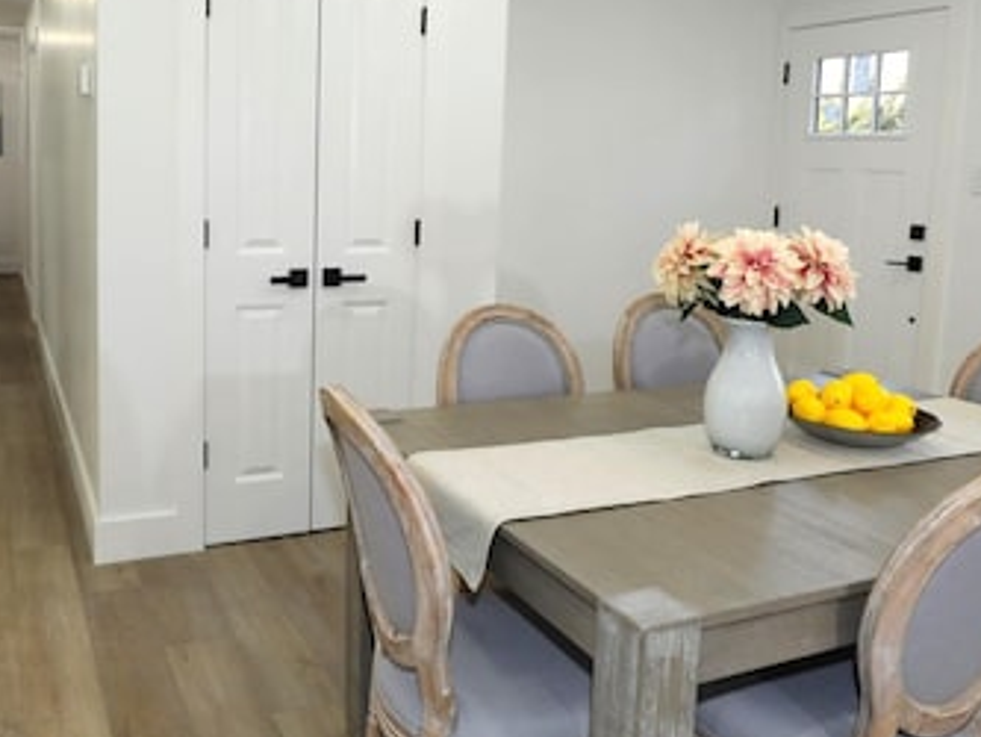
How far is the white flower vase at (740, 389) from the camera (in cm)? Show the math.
Edge pixels: (745, 319), (745, 459)
Physical size: about 28.4 cm
Size in pixels = 459 - 319 = 140 px
Focal length: about 970 px
Distance from the camera = focal length * physical size / size in pixels = 970 * 28.4 / 140 = 196.8 cm
